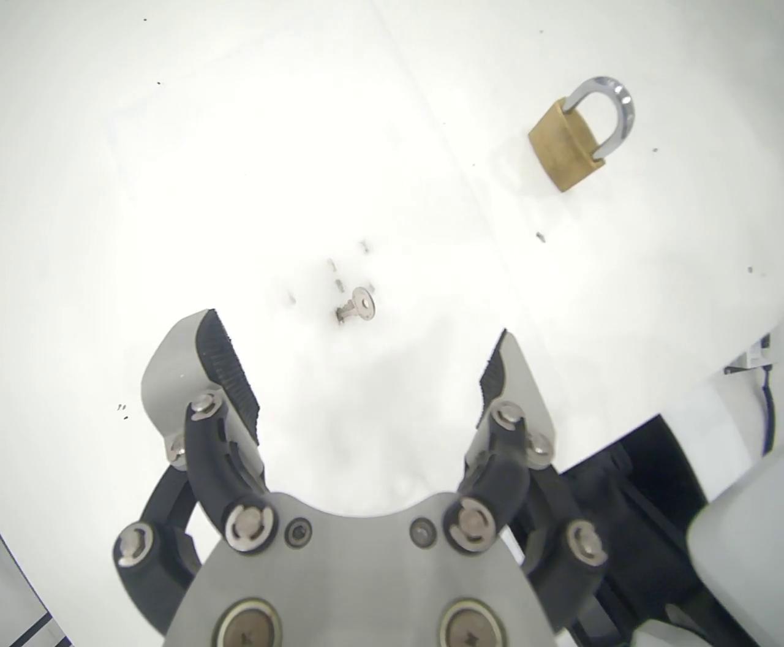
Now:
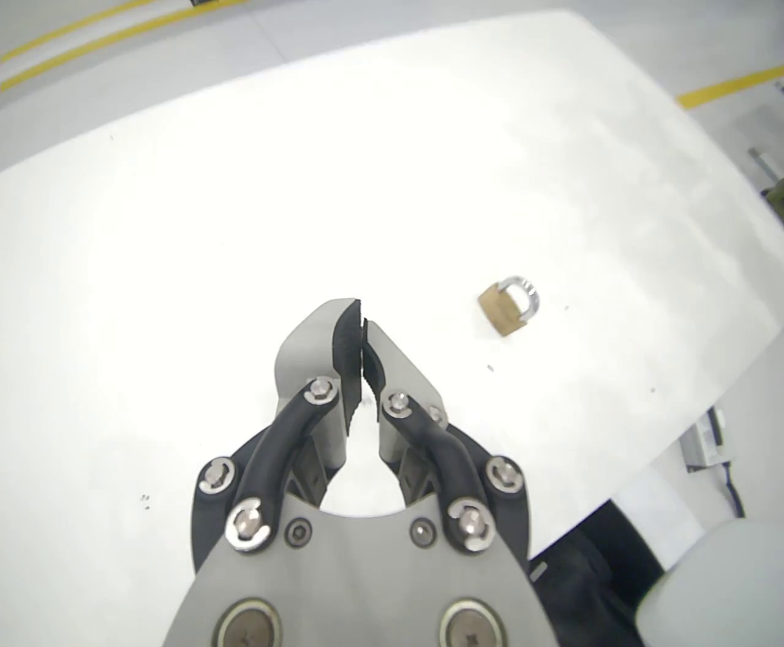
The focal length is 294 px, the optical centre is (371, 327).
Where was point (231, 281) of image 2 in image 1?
[175, 133]
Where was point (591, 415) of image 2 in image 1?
[670, 300]
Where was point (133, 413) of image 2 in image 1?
[89, 315]
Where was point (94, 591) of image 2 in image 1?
[89, 503]
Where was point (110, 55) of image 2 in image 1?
out of view
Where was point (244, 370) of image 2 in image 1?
[208, 254]
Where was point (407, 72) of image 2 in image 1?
out of view
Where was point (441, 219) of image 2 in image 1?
[476, 12]
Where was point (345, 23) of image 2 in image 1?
out of view
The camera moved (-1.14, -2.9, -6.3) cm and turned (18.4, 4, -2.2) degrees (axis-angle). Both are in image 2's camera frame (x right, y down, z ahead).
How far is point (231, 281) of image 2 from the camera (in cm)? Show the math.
Match in image 1: (175, 133)
Lens distortion: too large to triangulate
Depth by eye ≈ 27.7 cm
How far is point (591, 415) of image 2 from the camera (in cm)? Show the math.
Match in image 1: (670, 300)
Lens distortion: too large to triangulate
Depth by eye ≈ 25.9 cm
